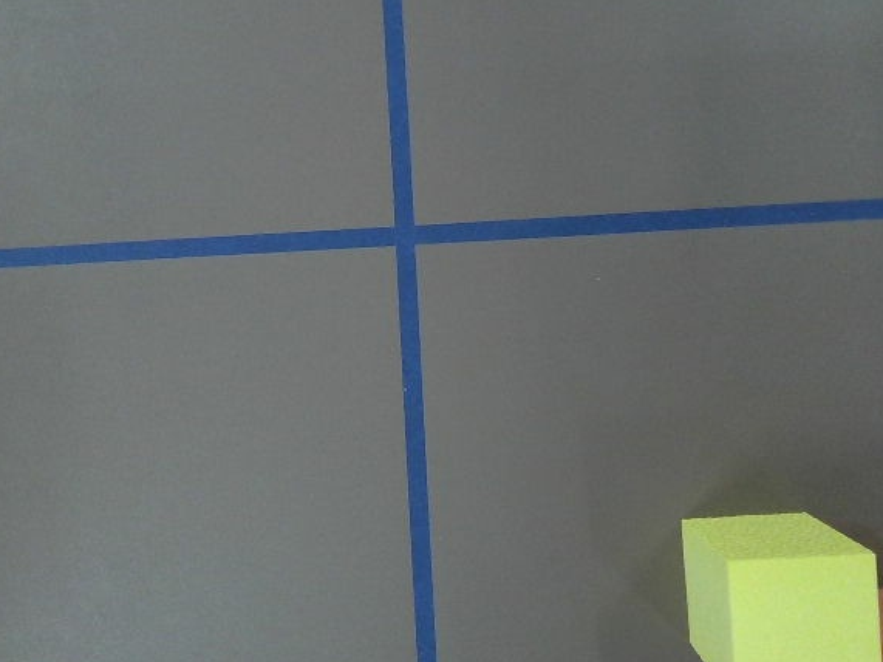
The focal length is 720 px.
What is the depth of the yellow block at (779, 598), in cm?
31.1
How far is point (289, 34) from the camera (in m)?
0.374
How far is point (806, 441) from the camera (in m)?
0.351
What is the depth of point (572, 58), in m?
0.360
